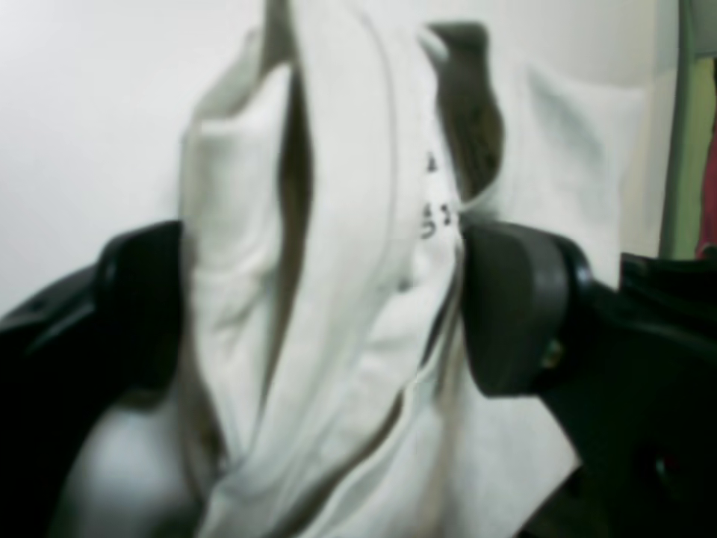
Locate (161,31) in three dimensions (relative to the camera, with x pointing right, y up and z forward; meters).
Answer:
(-0.050, 0.061, 0.101)

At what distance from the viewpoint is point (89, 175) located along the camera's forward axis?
0.093m

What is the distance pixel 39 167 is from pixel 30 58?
0.023 meters

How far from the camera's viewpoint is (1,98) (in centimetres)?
8.0

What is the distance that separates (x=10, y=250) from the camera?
83 millimetres

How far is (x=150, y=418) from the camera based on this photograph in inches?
4.15

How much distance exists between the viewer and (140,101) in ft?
0.324

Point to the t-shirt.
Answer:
[351,262]

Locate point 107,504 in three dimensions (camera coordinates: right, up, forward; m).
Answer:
(-0.067, -0.063, 0.102)

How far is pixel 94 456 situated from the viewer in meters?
0.099

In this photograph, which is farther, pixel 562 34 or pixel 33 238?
pixel 562 34

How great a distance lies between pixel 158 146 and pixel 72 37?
2.9cm

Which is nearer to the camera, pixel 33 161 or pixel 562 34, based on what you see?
pixel 33 161

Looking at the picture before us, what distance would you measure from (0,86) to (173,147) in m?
0.037

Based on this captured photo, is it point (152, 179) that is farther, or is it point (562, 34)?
point (562, 34)

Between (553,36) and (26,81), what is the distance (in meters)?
0.278

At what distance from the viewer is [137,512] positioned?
10.6 cm

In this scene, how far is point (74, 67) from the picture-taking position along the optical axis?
0.291 feet
